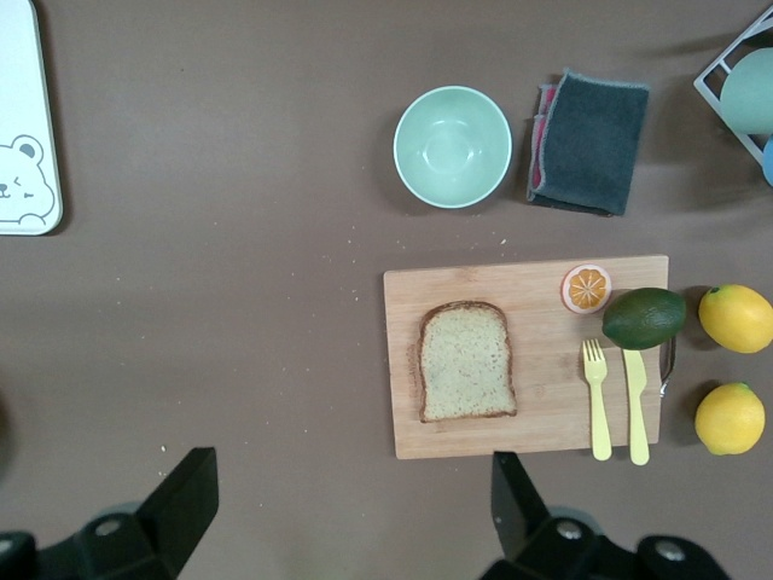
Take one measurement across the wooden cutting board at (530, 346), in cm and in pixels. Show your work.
Physical size ≈ 23.5 cm
Endpoints: (525, 263), (537, 450)
Size in the image = √((537 − 525)² + (450 − 263)²) = 187 px
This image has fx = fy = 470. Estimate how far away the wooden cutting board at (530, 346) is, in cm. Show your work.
Distance = focal length × physical size / size in the image = 470 × 23.5 / 187 = 59.1 cm
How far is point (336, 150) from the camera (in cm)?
52.6
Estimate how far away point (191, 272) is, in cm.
55.5
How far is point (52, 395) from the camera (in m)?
0.588
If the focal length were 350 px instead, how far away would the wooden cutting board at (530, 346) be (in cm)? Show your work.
Distance = focal length × physical size / size in the image = 350 × 23.5 / 187 = 44.0 cm
